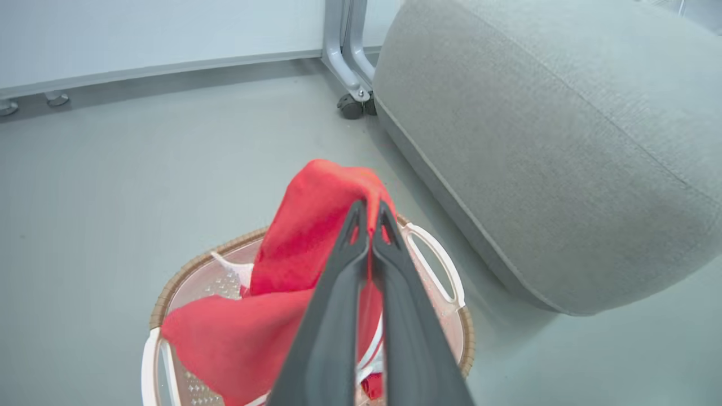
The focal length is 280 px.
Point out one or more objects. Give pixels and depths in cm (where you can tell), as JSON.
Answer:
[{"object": "seat", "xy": [536, 140], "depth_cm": 32.3}, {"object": "clothing", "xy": [293, 225]}]

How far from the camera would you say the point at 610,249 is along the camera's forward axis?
0.291 m

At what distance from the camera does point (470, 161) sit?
406 millimetres

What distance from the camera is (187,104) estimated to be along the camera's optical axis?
0.609m

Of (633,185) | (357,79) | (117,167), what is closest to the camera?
(633,185)

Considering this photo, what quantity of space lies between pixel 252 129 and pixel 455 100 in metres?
0.427

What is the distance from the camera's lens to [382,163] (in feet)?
2.053

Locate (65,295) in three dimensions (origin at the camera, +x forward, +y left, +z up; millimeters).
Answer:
(366, 421, -144)

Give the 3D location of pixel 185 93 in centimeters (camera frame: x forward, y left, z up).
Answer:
(62.8, 40.6, 23.4)

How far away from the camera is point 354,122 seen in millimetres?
685

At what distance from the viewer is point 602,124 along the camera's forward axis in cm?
28.3

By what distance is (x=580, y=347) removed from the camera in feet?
1.536

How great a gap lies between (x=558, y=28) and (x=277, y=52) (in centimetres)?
56.6

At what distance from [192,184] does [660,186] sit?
652 millimetres

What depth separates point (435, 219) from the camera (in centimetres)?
56.7

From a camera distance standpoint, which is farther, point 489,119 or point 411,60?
point 411,60

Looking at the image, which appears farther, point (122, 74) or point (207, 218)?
point (122, 74)

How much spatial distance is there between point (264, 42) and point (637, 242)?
732 mm
